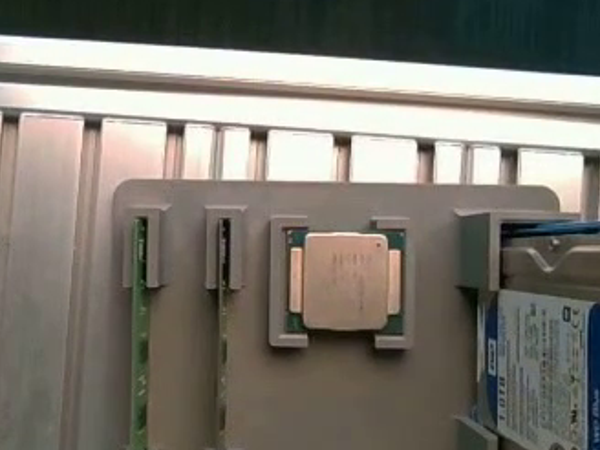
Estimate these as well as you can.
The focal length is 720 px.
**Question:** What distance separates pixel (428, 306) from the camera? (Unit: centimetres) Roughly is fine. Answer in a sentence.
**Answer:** Looking through the camera, pixel (428, 306) is about 34 centimeters away.

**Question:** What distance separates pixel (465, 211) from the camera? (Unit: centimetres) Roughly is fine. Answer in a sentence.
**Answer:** Looking through the camera, pixel (465, 211) is about 35 centimeters away.

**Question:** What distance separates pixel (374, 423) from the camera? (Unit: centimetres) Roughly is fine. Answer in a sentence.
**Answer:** Looking through the camera, pixel (374, 423) is about 34 centimeters away.

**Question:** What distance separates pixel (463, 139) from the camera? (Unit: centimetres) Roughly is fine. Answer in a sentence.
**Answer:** Looking through the camera, pixel (463, 139) is about 36 centimeters away.

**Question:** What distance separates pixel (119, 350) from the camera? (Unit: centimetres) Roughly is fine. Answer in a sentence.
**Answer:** Looking through the camera, pixel (119, 350) is about 33 centimeters away.

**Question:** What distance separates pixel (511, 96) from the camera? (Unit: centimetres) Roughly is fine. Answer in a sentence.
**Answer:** Looking through the camera, pixel (511, 96) is about 36 centimeters away.

